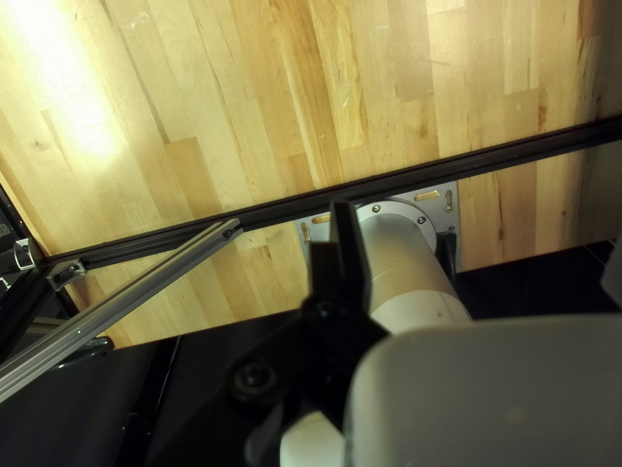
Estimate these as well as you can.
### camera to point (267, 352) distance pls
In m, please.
Close to 0.098 meters.

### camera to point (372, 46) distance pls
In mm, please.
Looks like 439 millimeters.

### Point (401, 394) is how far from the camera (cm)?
6.8 centimeters from the camera.

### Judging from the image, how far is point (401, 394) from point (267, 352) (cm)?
Best guess: 3.8 centimeters.

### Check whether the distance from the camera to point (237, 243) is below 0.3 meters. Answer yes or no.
no

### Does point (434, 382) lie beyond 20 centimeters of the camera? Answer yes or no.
no

